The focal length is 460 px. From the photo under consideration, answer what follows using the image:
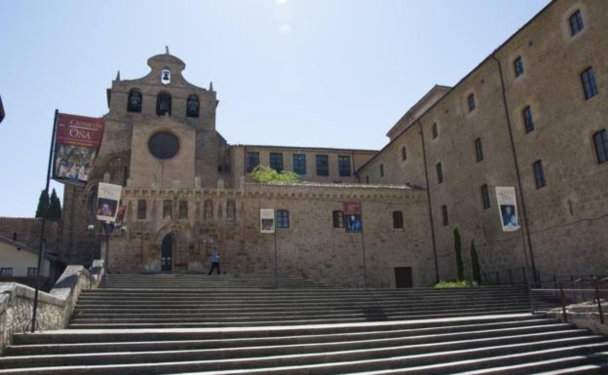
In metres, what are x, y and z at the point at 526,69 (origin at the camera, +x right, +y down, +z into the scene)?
(11.47, -6.06, 23.84)

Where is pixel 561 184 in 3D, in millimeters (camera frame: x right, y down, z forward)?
(11938, -124, 21438)

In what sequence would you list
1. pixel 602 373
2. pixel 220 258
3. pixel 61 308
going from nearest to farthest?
pixel 602 373
pixel 61 308
pixel 220 258

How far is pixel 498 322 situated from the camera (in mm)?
13820

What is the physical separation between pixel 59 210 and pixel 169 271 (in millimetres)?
24135

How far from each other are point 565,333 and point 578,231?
9.33 meters

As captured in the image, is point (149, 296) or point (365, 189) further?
point (365, 189)

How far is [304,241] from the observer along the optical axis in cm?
3059

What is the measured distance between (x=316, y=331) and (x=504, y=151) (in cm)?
1809

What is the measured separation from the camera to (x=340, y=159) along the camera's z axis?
1702 inches

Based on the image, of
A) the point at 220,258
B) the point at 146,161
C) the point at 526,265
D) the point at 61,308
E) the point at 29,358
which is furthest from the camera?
the point at 146,161

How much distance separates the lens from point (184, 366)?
29.2 feet

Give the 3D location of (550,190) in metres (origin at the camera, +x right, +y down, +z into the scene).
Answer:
(11.75, 0.13, 22.06)

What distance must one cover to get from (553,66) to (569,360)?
53.1 feet

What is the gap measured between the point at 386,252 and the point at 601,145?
50.4 ft

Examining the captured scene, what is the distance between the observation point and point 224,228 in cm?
2961

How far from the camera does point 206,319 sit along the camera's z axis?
14.0 metres

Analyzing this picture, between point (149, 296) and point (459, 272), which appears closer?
point (149, 296)

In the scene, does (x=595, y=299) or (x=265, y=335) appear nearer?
(x=265, y=335)

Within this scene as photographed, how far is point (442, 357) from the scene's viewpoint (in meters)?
10.4

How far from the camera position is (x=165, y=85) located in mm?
40750

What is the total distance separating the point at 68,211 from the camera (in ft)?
117

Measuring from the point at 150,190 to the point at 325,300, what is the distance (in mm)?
16063
